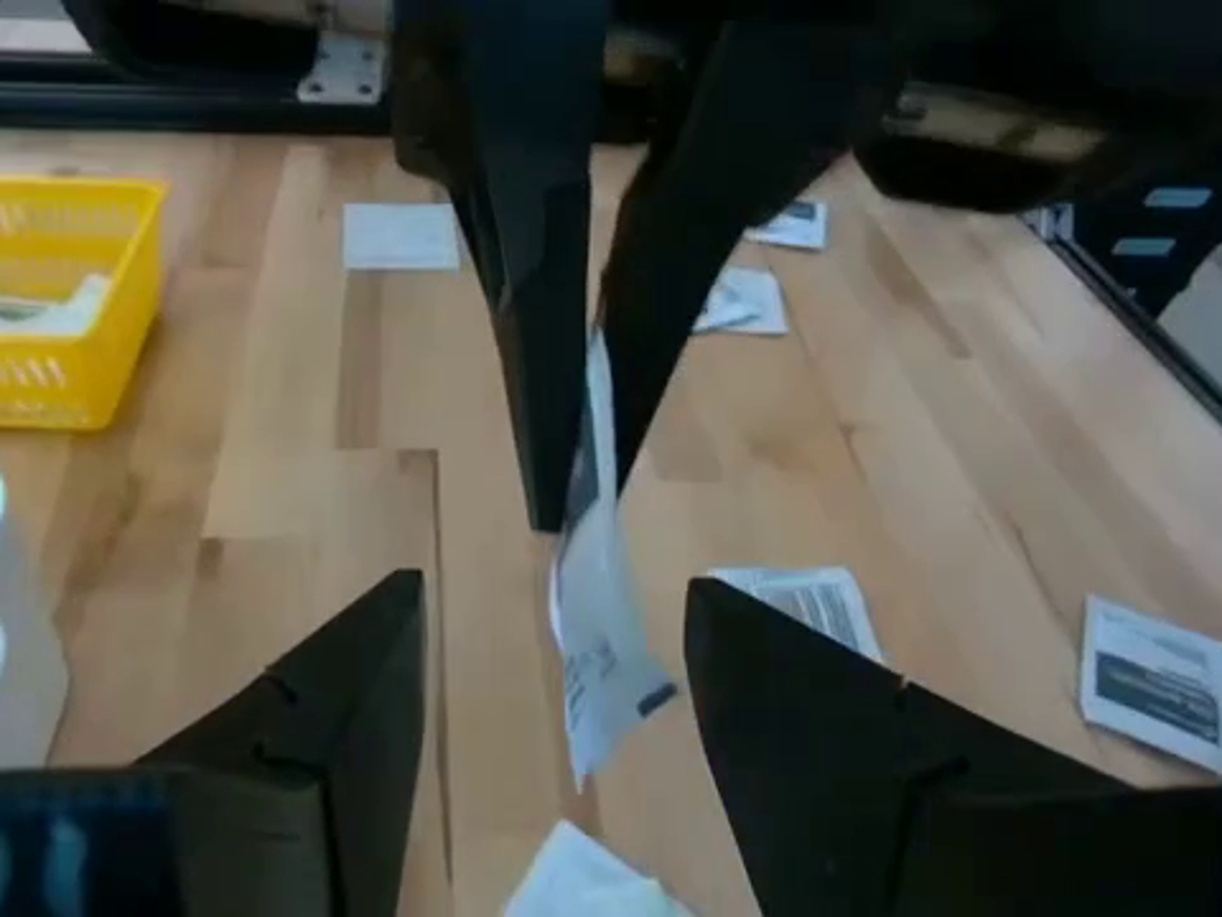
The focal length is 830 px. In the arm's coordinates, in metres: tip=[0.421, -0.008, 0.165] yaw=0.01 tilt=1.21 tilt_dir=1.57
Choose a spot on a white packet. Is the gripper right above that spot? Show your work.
White packet: at (1159, 691)
Going straight down, the gripper lands at: (567, 609)
Error right in the picture ≈ 0.220 m
Error up in the picture ≈ 0.089 m, ignoring height (the point only appears below the landing spot because of the viewpoint)
Picture right, in the arm's axes = (cos(yaw), sin(yaw)) = (cos(0.01), sin(0.01)) = (1.000, 0.010)
Picture up, in the arm's axes = (-sin(yaw), cos(yaw)) = (-0.010, 1.000)
Move = error right * picture right + error up * picture up = 0.220 * (1.000, 0.010) + 0.089 * (-0.010, 1.000) = (0.219, 0.091) m
Goal = tip + move = (0.421, -0.008) + (0.219, 0.091) = (0.640, 0.083) m
Length of the move = sqrt(0.219^2 + 0.091^2) = 0.237 m
Lined up (within 0.02 m)? 0.237 >= 0.02, so no
